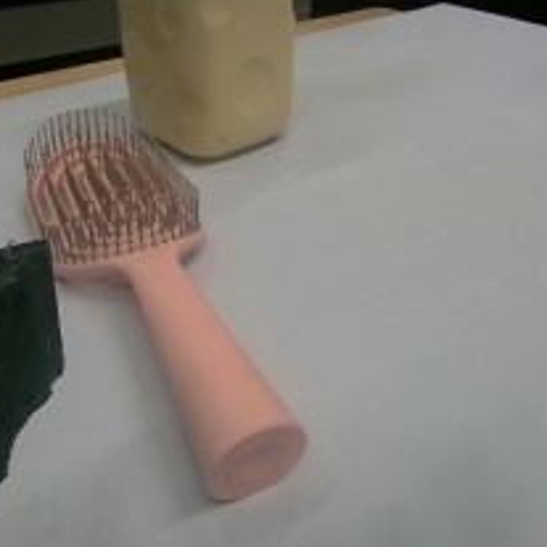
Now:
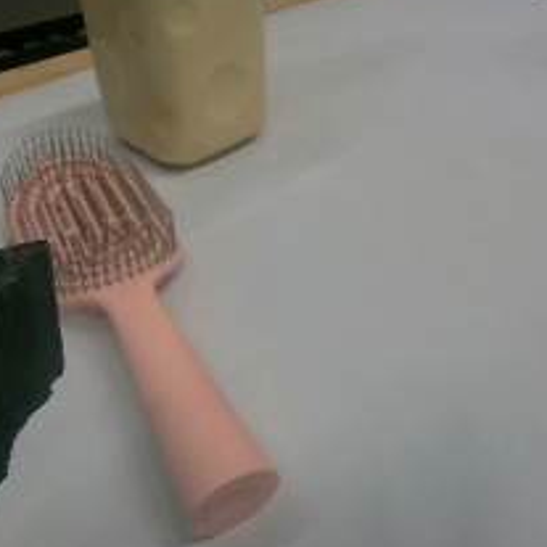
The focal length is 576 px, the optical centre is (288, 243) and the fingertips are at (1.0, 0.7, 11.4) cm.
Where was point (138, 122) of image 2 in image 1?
[165, 113]
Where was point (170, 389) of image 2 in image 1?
[193, 347]
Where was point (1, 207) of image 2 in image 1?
[24, 181]
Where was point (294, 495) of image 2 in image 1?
[318, 465]
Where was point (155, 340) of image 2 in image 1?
[179, 301]
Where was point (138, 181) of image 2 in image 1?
[164, 163]
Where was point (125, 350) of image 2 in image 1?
[146, 314]
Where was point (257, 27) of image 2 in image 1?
[288, 31]
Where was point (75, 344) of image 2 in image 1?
[92, 315]
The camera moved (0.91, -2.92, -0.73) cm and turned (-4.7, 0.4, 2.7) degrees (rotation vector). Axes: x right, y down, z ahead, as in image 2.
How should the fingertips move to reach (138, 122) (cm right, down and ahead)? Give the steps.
In image 1: (165, 113)
Lens distortion: small
Corrected for the turn = (165, 113) rotated by (4.7, -0.4, -2.7) degrees = (151, 68)
Parallax in y = 68 - 122 = -54 px
Pixels from centre = 68 - 243 = -175 px
Depth = (focal length * move down - pixels from centre * move ahead) / parallax = (576 * (-2.92) - (-175) * (-0.73)) / (-54) = (-1681.92 - 127.75) / (-54) = -1809.67 / (-54) = 33.5 cm
Right of the camera = (x - centre x) * depth / focal length = (138 - 288) * 33.5 / 576 = -8.7 cm
Down from the camera = (y - centre y) * depth / focal length = (122 - 243) * 33.5 / 576 = -7.0 cm
Offset = (right, down, depth) - fingertips = (-8.7, -7.0, 33.5) - (1.0, 0.7, 11.4) = (-9.7, -7.7, 22.1) cm
If I closed now, would that point be between the fingertips? no
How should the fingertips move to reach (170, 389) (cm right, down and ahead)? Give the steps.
In image 1: (193, 347)
Lens distortion: small
Corrected for the turn = (193, 347) rotated by (4.7, -0.4, -2.7) degrees = (194, 303)
Parallax in y = 303 - 389 = -86 px
Pixels from centre = 303 - 243 = 60 px
Depth = (focal length * move down - pixels from centre * move ahead) / parallax = (576 * (-2.92) - 60 * (-0.73)) / (-86) = (-1681.92 - (-43.8)) / (-86) = -1638.12 / (-86) = 19.0 cm
Right of the camera = (x - centre x) * depth / focal length = (170 - 288) * 19.0 / 576 = -3.9 cm
Down from the camera = (y - centre y) * depth / focal length = (389 - 243) * 19.0 / 576 = 4.8 cm
Offset = (right, down, depth) - fingertips = (-3.9, 4.8, 19.0) - (1.0, 0.7, 11.4) = (-4.9, 4.1, 7.6) cm
If I closed now, would that point be between the fingertips? no
